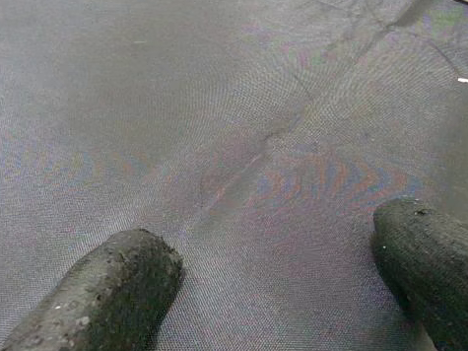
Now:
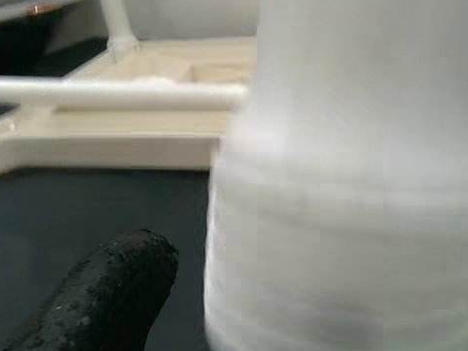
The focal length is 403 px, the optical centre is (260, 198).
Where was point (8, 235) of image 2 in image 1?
out of view
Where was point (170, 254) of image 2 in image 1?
on the gripper
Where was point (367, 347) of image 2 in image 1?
out of view
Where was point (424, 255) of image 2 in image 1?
out of view
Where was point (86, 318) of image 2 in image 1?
on the gripper
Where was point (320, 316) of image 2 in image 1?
out of view
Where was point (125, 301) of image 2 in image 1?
on the gripper
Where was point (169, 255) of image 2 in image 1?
on the gripper
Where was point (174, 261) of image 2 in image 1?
on the gripper
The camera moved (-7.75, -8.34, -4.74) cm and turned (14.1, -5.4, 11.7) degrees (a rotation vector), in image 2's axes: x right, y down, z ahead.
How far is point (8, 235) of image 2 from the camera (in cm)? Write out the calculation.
Match in image 1: out of view, so can't triangulate
Estimated depth ≈ 31.9 cm
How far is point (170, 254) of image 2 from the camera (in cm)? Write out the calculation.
Match in image 1: it moves with the camera, so can't triangulate
Estimated depth ≈ 9.4 cm
